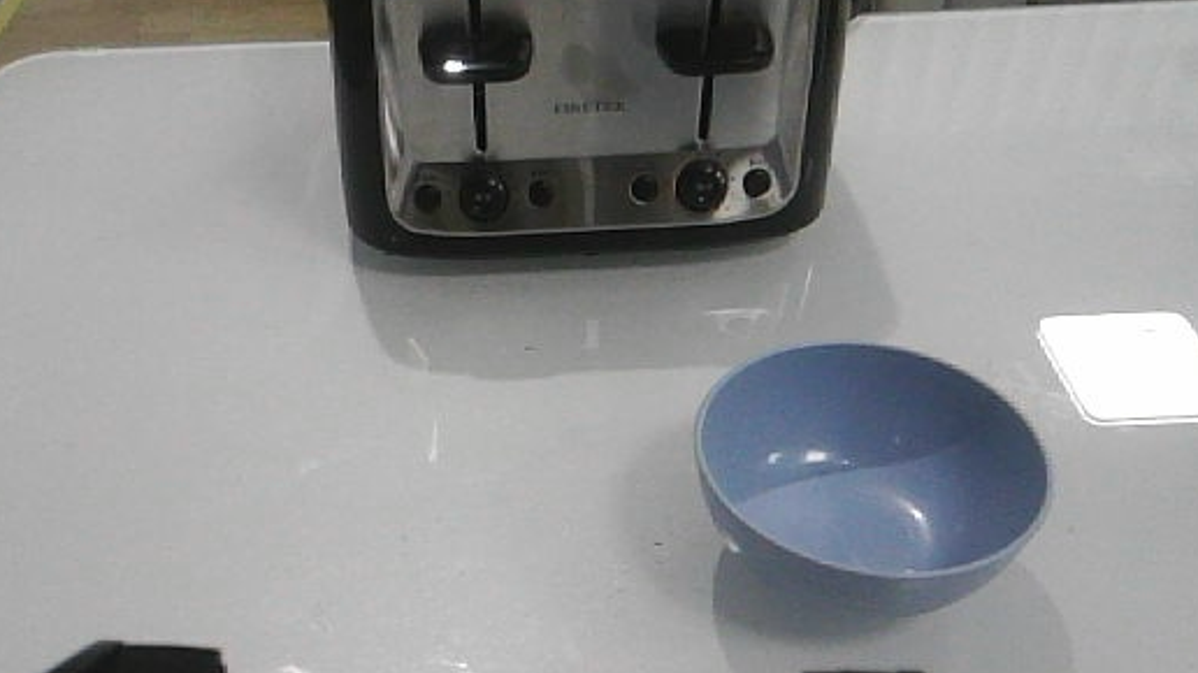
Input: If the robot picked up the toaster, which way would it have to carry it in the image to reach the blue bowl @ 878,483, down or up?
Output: down
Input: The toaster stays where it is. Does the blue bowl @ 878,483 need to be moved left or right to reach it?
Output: left
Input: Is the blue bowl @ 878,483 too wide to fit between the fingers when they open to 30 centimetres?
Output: No
